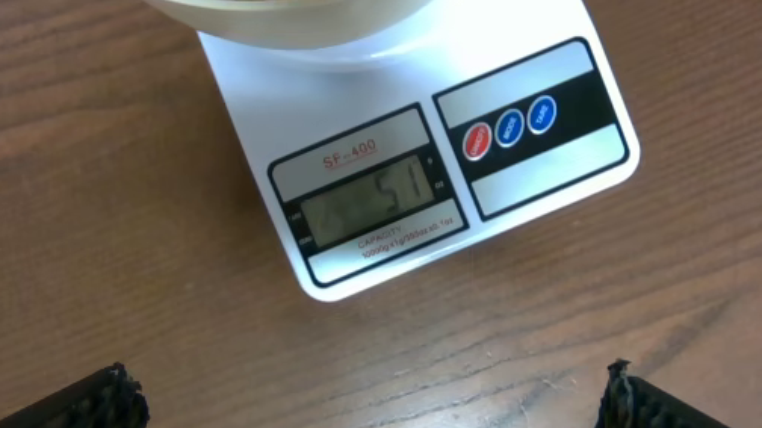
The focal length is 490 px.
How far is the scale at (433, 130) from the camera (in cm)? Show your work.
Actual size ≈ 15.0 cm
Opposite edges: (252, 173), (598, 39)
Apparent size = √((598 - 252)² + (173 - 39)²) = 371 px
Distance = focal length · actual size / apparent size = 490 · 15.0 / 371 = 19.8 cm
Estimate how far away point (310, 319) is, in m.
0.21
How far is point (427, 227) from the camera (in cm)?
20.0
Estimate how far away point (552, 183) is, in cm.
20.0
